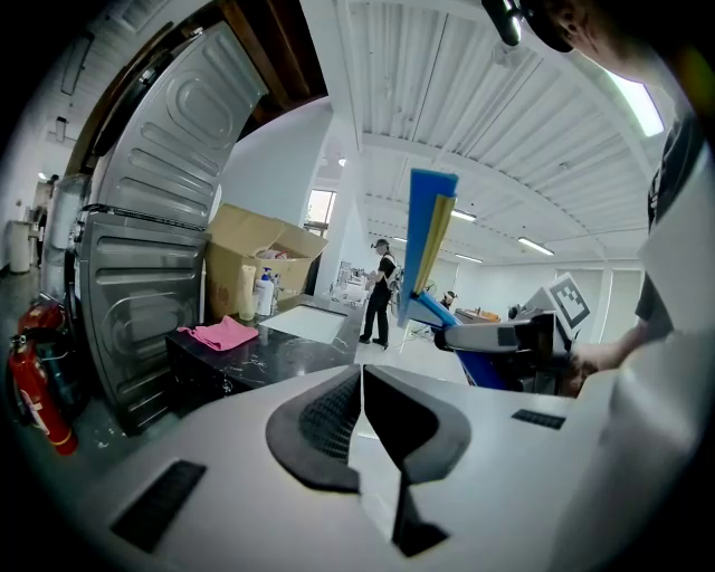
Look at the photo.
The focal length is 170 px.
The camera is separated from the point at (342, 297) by 194.2cm.
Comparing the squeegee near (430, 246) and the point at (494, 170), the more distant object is the point at (494, 170).
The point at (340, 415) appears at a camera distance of 8.0cm.
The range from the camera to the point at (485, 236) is 359.6cm.
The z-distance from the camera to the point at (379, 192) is 344.1cm.
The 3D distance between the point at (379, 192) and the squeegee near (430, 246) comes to 392.3cm.
